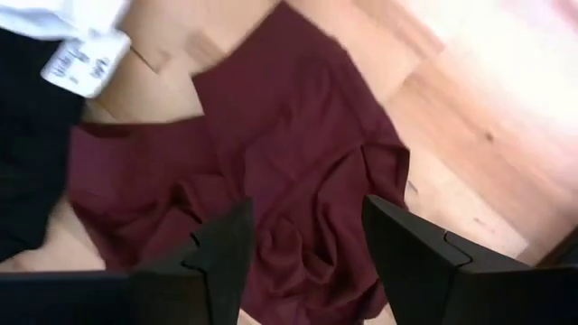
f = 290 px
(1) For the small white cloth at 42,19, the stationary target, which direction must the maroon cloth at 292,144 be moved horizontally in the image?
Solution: left
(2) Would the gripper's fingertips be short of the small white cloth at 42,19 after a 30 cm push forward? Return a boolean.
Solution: false
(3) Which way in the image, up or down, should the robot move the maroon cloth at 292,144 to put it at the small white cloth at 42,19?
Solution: up
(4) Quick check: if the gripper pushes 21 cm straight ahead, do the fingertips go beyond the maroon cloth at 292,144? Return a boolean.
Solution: true
